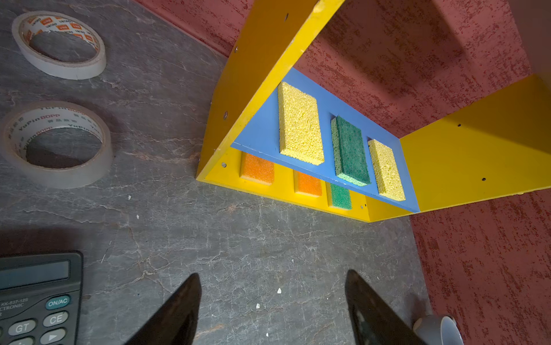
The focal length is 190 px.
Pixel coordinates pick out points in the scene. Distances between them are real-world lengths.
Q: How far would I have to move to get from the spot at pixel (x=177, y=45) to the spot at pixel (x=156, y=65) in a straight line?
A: Somewhere around 77 mm.
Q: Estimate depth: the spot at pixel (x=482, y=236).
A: The depth is 617 mm.
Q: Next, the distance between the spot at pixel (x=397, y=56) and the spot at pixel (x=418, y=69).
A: Estimated: 80 mm.
